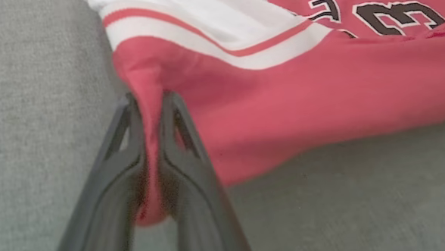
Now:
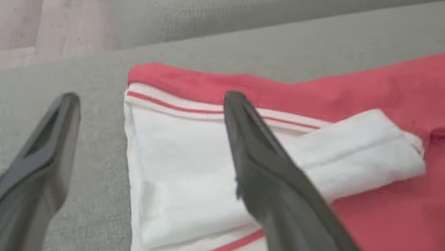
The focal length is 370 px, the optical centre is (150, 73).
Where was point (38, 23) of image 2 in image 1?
out of view
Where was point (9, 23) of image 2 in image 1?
out of view
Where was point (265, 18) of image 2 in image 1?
out of view
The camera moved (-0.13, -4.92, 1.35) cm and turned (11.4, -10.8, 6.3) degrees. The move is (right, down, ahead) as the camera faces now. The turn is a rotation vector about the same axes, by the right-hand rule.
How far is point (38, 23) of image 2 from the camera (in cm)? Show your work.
Same point in image 1: out of view, so can't triangulate
Depth: about 132.4 cm
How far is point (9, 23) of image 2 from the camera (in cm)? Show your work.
Same point in image 1: out of view, so can't triangulate
Depth: about 132.6 cm
